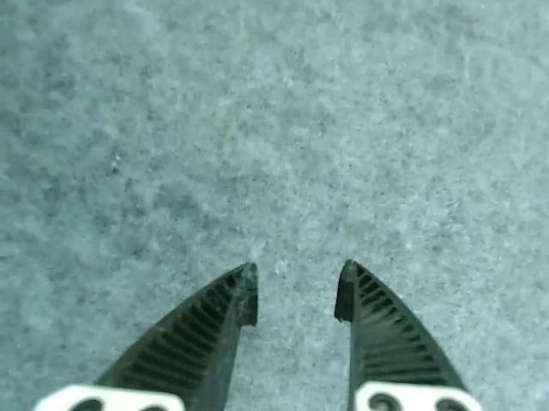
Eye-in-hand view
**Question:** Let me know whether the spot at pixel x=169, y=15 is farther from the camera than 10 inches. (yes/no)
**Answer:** No.

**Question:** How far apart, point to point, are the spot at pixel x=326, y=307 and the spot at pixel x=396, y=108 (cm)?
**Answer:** It's about 8.4 centimetres.

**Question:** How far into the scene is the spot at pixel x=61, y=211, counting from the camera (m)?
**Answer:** Looks like 0.131 metres.

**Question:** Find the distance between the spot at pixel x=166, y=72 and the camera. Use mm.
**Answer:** I'd say 140 millimetres.

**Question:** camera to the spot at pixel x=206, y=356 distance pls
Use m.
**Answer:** About 0.090 metres from the camera.

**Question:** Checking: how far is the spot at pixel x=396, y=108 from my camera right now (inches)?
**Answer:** 6.1 inches or so.

